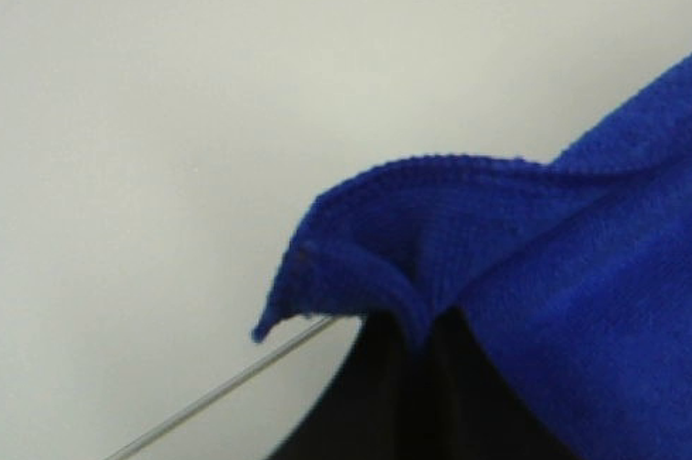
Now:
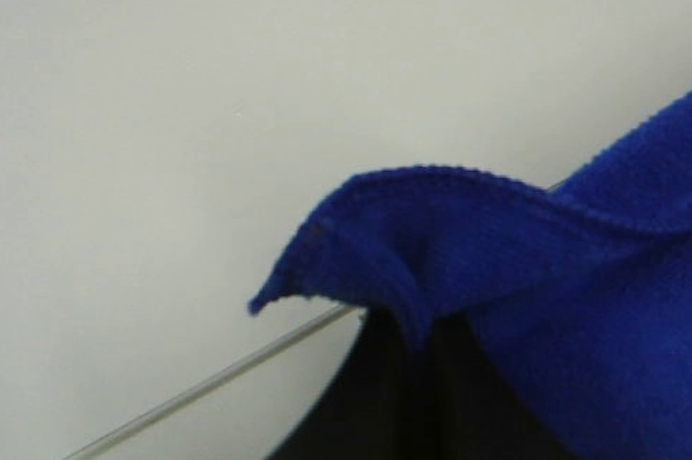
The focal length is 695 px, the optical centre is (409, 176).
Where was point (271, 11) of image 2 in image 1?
[213, 68]
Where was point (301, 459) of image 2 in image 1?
on the gripper
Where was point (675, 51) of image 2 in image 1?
[567, 93]
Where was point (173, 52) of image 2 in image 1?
[123, 111]
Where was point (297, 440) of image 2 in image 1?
on the gripper
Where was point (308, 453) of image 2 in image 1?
on the gripper
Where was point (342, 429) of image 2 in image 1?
on the gripper
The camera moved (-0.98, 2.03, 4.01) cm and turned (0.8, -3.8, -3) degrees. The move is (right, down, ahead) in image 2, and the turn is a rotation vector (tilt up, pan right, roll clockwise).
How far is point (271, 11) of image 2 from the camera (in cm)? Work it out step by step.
Same point in image 1: (213, 68)
Lens distortion: small
With the camera's turn undone = (213, 68) rotated by (-0.8, 3.8, 3) degrees = (268, 71)
Disparity in y = 71 − 11 = 60 px
Pixels from centre = 71 − 176 = -105 px
Depth = (focal length × move down − pixels from centre × move ahead) / disparity = (695 × 2.03 − (-105) × 4.01) / 60 = (1410.85 − (-421.05)) / 60 = 1831.9 / 60 = 30.5 cm
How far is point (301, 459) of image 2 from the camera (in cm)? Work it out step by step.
Same point in image 1: it moves with the camera, so can't triangulate
Estimated depth ≈ 7.4 cm
